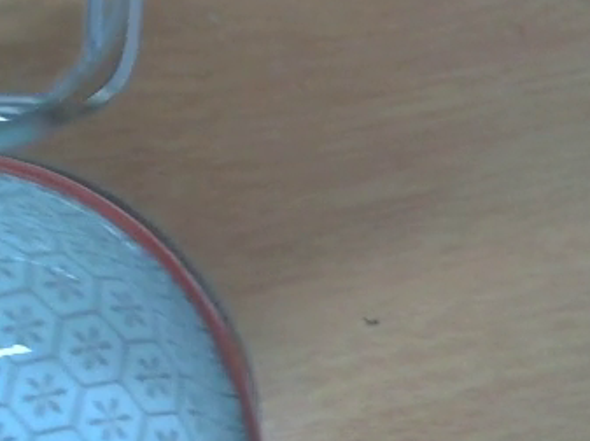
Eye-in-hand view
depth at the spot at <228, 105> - 20 cm
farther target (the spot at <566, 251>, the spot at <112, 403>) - the spot at <566, 251>
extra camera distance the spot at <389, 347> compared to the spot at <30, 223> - 6 cm
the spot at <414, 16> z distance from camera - 21 cm
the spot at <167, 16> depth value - 19 cm
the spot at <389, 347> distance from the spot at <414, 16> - 10 cm
